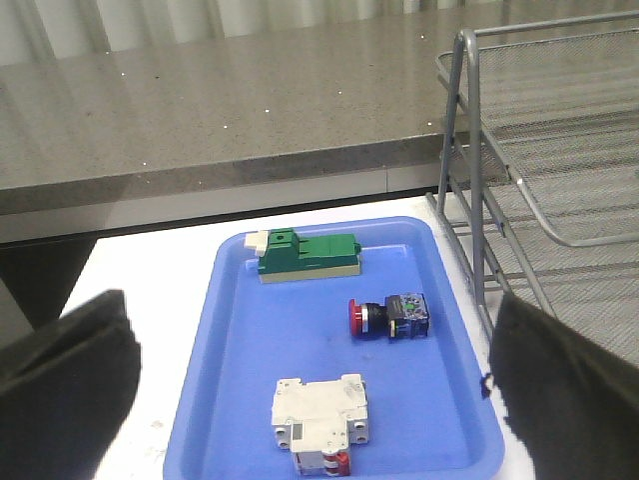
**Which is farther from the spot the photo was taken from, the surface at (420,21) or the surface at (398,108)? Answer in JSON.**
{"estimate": "surface at (420,21)"}

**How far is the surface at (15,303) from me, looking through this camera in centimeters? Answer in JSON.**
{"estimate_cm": 76.2}

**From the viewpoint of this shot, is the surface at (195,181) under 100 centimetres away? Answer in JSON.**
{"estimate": true}

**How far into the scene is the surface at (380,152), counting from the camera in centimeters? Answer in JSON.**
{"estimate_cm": 64.5}

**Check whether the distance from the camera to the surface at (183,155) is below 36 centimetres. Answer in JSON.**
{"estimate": false}

